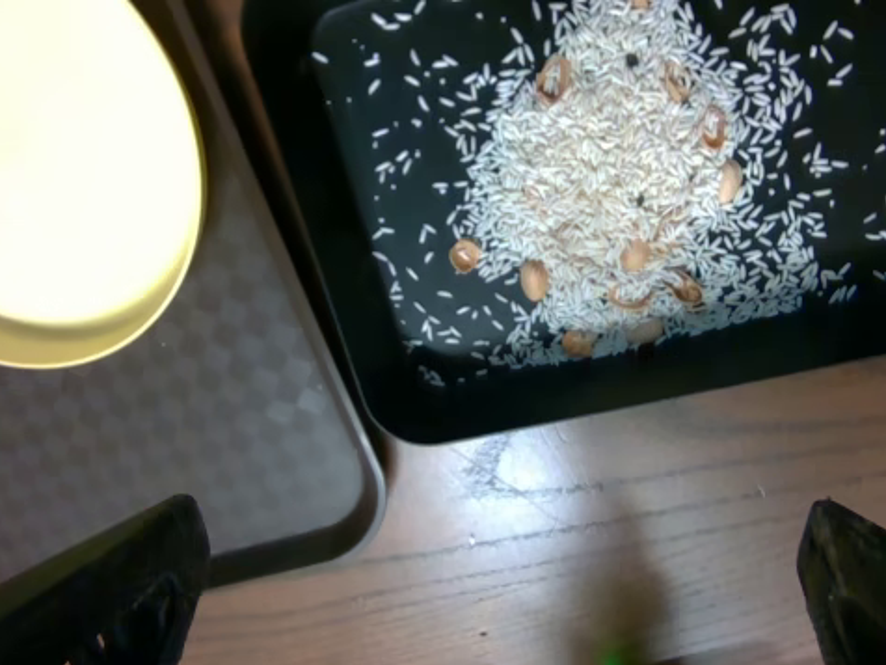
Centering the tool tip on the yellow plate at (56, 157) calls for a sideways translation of 19 cm left.
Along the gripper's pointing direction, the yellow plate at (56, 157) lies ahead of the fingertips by 20 cm.
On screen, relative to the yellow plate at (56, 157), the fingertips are lower.
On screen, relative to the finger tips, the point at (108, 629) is lower.
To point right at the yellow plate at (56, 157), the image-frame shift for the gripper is up.
